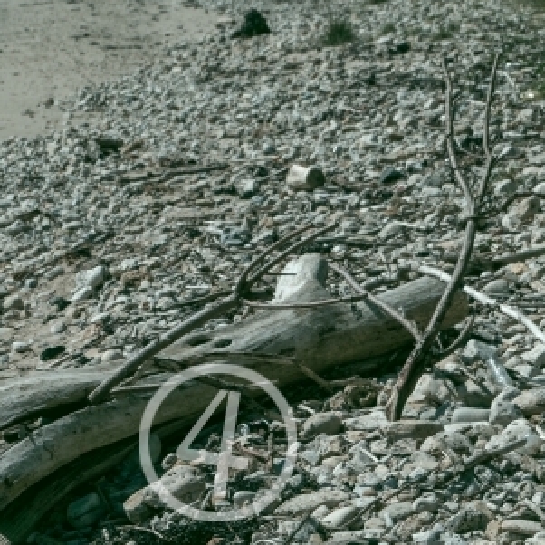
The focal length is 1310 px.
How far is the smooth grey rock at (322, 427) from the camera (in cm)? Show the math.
Edge pixels: (301, 428), (343, 421)
Physical span ≈ 17.6 cm
Span in the image = √((343 - 301)² + (428 - 421)²) = 43 px
Depth = focal length × physical span / span in the image = 1310 × 17.6 / 43 = 536.2 cm
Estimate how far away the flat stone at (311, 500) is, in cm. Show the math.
Edge pixels: (275, 510), (347, 494)
Physical span ≈ 27.9 cm
Span in the image = √((347 - 275)² + (510 - 494)²) = 74 px
Depth = focal length × physical span / span in the image = 1310 × 27.9 / 74 = 493.9 cm
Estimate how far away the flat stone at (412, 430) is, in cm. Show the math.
Edge pixels: (382, 429), (443, 429)
Physical span ≈ 24.3 cm
Span in the image = 443 - 382 = 61 px
Depth = focal length × physical span / span in the image = 1310 × 24.3 / 61 = 521.9 cm
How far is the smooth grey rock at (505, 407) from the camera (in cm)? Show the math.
Edge pixels: (504, 389), (504, 426)
Physical span ≈ 14.7 cm
Span in the image = 426 - 389 = 37 px
Depth = focal length × physical span / span in the image = 1310 × 14.7 / 37 = 520.5 cm
